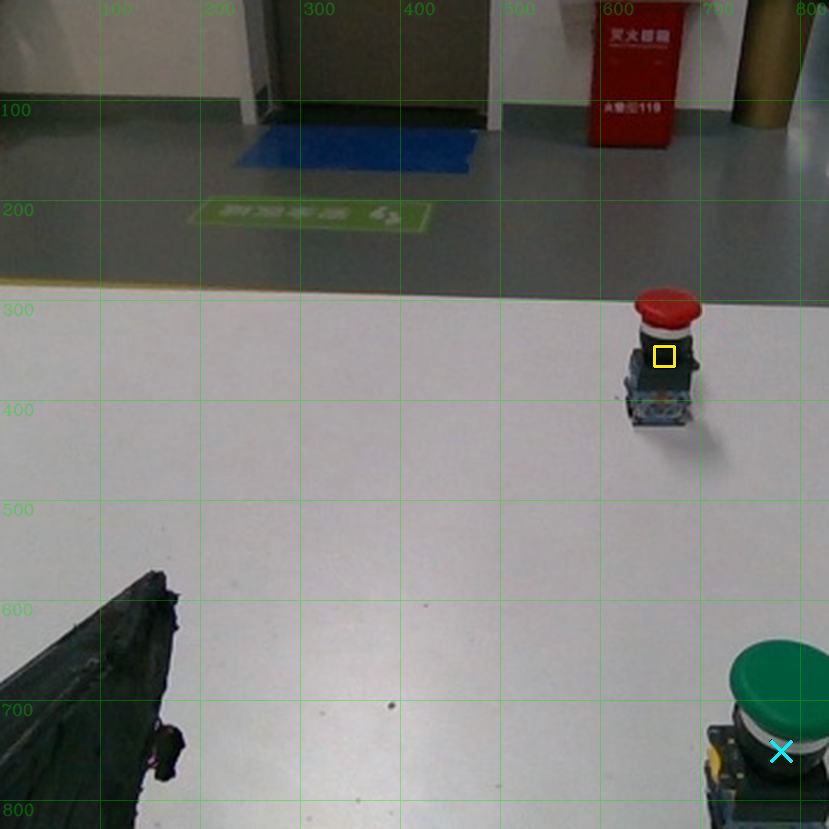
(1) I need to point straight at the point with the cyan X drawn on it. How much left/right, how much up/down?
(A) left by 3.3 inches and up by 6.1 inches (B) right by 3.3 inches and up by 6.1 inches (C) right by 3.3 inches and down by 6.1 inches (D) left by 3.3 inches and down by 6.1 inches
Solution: (C) right by 3.3 inches and down by 6.1 inches
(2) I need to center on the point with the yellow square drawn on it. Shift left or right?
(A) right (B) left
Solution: (A) right
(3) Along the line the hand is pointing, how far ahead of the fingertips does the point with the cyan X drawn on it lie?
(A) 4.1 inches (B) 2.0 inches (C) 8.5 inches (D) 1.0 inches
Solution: (A) 4.1 inches
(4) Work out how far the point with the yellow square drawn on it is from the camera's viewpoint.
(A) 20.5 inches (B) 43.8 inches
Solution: (A) 20.5 inches
